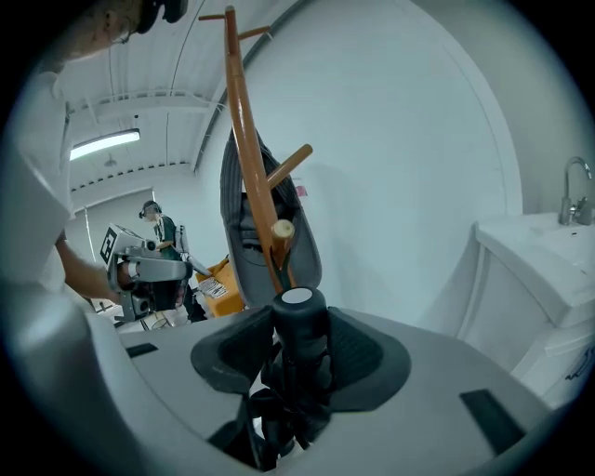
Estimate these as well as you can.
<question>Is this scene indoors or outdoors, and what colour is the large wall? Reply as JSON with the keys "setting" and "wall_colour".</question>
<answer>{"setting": "indoors", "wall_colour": "white"}</answer>
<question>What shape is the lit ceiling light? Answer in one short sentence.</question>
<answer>It is long and narrow, like a bar.</answer>
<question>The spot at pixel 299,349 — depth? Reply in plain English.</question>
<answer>Its depth is about 4.0 in.</answer>
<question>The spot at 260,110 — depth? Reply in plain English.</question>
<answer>That's 35.9 in.</answer>
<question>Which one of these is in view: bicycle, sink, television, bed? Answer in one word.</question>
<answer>Sink</answer>
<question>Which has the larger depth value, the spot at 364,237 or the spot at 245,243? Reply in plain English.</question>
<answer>It would be the spot at 364,237.</answer>
